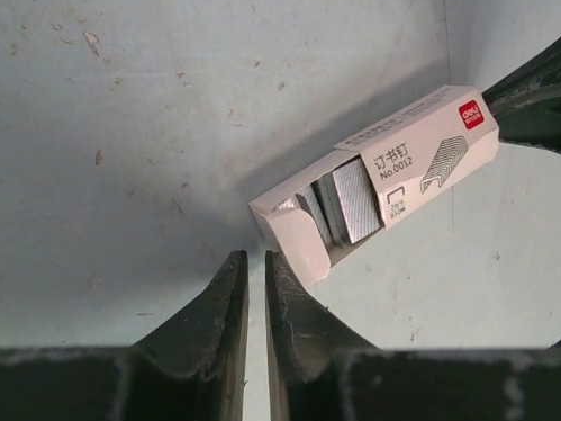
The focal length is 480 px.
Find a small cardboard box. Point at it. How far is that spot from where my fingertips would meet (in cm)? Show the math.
Where the fingertips would meet: pixel (254, 263), depth ≈ 14.9 cm
Small cardboard box: pixel (427, 146), depth ≈ 15.7 cm
Forward = object depth − fingertip depth = 15.7 − 14.9 = 0.8 cm
Right of the fingertips ≈ 5.6 cm
Down from the fingertips ≈ -3.7 cm
Distance = √(forward² + right² + down²) = √(0.8² + 5.6² + (-3.7)²) = 6.8 cm
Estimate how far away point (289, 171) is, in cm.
15.7
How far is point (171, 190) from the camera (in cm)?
13.8
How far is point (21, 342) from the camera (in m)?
0.12
